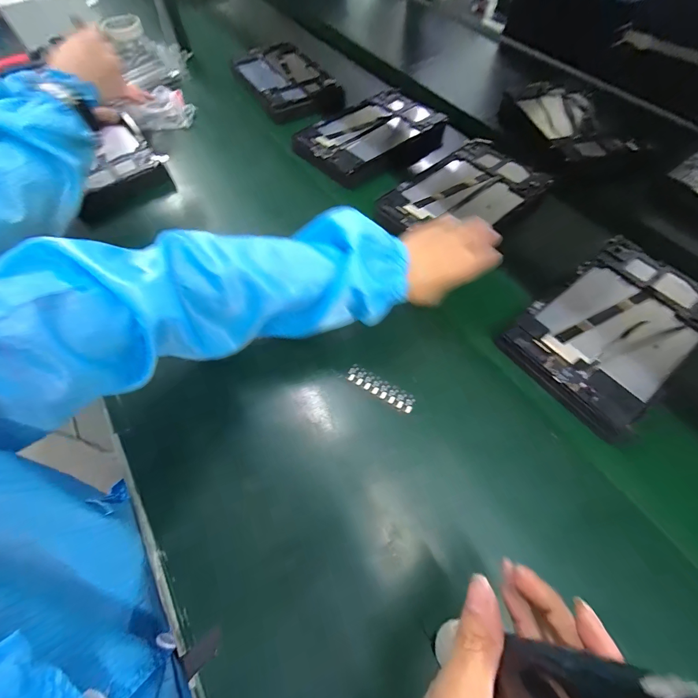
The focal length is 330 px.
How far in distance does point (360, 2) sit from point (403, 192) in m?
1.18

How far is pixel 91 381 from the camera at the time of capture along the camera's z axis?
9.76 inches

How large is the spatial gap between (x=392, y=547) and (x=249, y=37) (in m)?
1.38

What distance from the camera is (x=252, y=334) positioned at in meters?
0.32

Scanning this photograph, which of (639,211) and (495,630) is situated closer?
(495,630)

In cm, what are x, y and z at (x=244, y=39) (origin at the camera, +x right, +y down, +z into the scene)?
(-32.1, -95.1, 100.7)

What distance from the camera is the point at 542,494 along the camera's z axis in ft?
1.10

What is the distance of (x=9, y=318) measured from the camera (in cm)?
18.9

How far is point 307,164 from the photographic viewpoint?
53.8 cm

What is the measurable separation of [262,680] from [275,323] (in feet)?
1.24

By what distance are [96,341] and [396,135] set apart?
1.797ft

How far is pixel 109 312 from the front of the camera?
9.15 inches

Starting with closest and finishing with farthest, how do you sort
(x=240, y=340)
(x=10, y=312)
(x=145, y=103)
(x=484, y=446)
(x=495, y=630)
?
(x=495, y=630)
(x=10, y=312)
(x=240, y=340)
(x=484, y=446)
(x=145, y=103)

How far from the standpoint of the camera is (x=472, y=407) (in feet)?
1.29

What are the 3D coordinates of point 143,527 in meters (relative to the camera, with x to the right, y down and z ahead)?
(-0.192, 0.167, 0.305)

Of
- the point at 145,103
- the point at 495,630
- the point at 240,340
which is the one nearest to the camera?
the point at 495,630

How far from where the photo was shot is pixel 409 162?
22.44 inches

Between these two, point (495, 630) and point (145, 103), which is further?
point (145, 103)

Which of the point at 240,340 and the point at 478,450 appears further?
the point at 478,450

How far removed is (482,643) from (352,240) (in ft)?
0.90

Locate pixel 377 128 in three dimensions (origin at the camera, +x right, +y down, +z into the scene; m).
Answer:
(0.049, -0.377, 0.561)

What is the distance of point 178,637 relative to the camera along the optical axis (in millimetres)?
266

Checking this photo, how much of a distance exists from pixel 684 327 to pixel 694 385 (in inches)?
3.01
